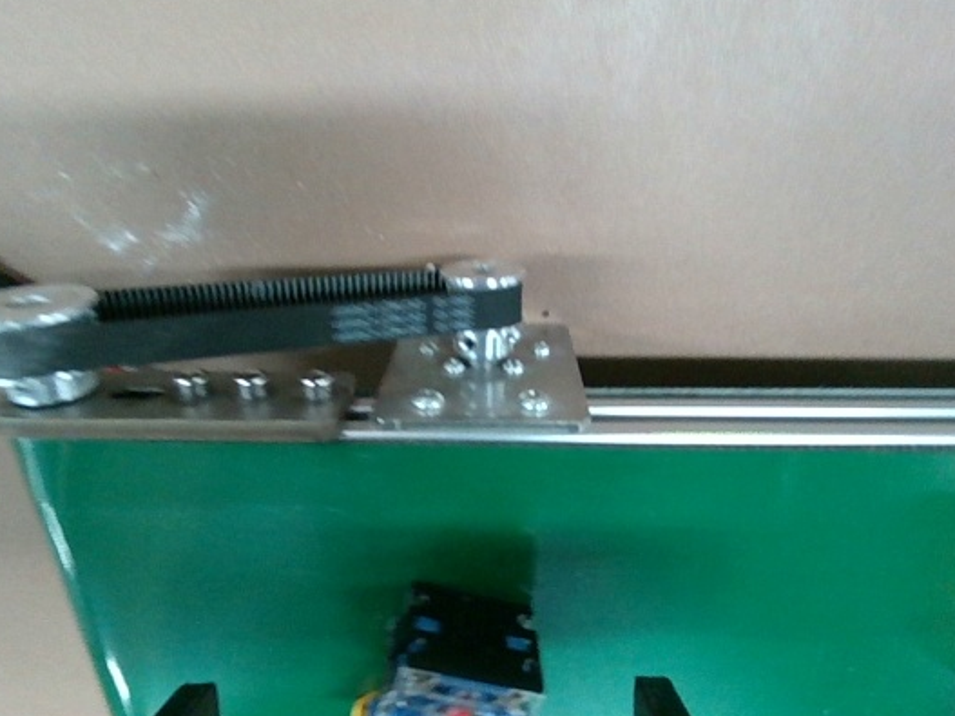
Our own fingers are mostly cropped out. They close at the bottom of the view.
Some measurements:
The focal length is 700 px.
Across and up/down, how far is the yellow-capped button at pixel (466, 687) from where the TCP is pointing, in meters? Answer in JSON. Count right and down as positive.
Answer: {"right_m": 0.008, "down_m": -0.003}
